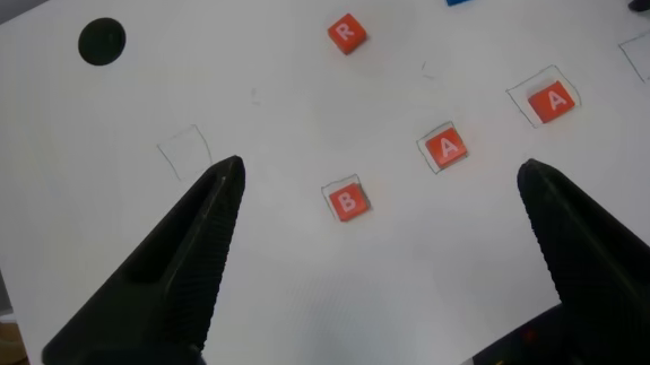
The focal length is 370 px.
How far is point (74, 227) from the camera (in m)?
0.399
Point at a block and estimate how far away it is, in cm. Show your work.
Location: (348, 35)
Edges: (335, 44), (360, 23)
Apparent span = √((360 − 335)² + (44 − 23)²) = 33 px
Actual span ≈ 3.3 cm
Distance = focal length × actual span ÷ apparent span = 370 × 3.3 ÷ 33 = 37.0 cm
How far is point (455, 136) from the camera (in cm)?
36.3
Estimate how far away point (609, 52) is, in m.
0.372
